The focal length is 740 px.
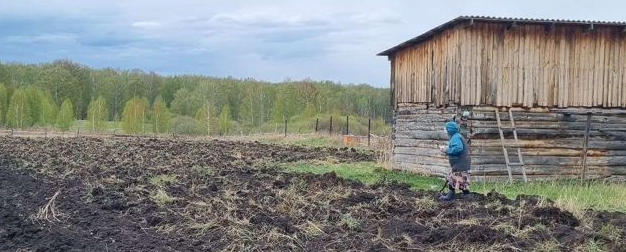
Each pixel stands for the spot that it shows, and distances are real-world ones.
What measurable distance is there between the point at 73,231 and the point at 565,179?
13.2m

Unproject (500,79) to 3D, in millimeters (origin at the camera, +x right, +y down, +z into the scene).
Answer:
(4548, -1119, 18732)

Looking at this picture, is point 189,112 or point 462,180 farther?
point 189,112

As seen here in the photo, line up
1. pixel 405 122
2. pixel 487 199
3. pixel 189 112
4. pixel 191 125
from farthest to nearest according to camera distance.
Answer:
pixel 189 112 > pixel 191 125 > pixel 405 122 > pixel 487 199

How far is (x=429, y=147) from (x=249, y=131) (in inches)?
1608

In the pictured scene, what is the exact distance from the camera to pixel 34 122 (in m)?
63.2

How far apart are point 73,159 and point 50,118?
39.1m

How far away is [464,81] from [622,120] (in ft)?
14.5

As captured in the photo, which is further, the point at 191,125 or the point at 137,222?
the point at 191,125

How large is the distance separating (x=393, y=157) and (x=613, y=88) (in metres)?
6.34

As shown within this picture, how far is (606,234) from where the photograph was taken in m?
9.95

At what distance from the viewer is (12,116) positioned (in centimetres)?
6005

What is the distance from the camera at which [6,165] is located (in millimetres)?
20771

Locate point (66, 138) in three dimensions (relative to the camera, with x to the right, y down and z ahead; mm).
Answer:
(-15266, 756, 44515)

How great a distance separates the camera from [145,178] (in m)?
17.1

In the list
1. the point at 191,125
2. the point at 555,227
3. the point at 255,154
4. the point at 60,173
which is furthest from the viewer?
the point at 191,125

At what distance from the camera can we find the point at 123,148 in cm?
3212

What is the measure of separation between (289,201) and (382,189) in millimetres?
3006

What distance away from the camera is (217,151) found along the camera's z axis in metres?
30.5

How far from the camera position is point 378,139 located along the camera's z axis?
134 feet

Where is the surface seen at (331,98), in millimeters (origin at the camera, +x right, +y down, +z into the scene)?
(1773, -2793, 77030)

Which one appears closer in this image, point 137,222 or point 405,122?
point 137,222

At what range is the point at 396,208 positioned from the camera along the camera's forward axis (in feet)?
40.2
